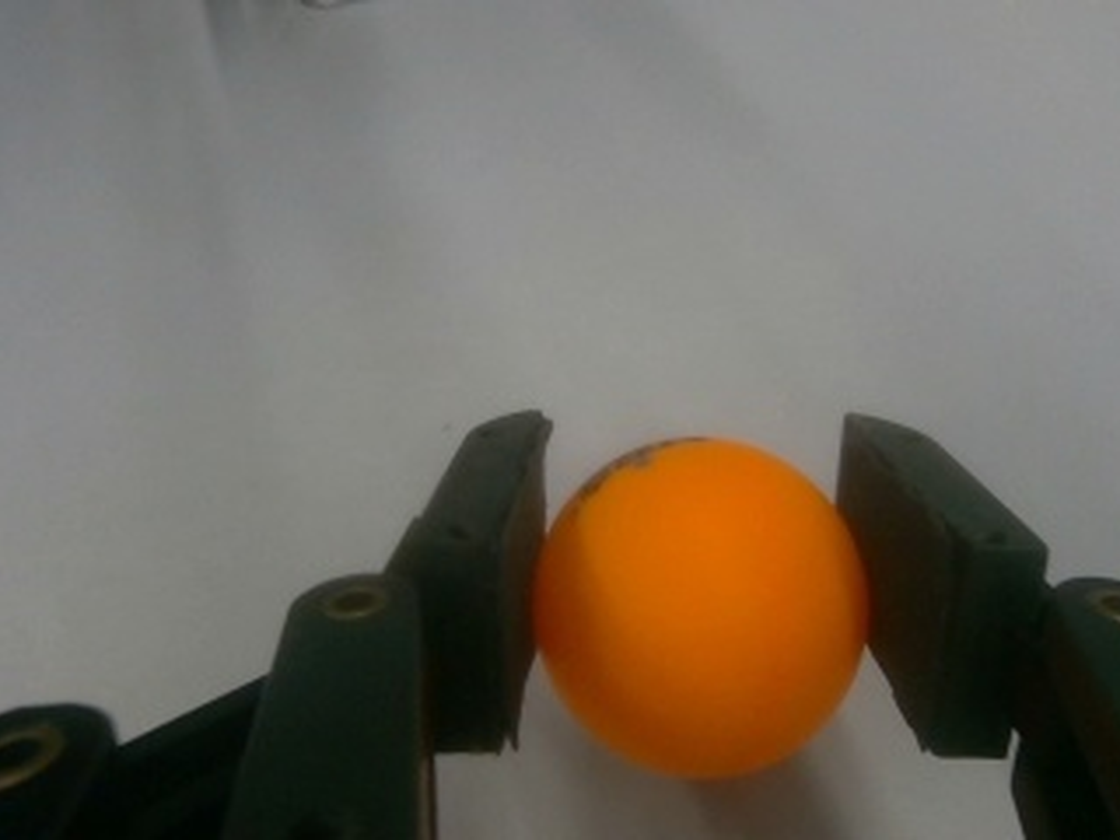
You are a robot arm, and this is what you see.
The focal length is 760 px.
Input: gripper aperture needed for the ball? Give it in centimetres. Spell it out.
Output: three centimetres
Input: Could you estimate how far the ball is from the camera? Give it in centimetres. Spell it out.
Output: seven centimetres
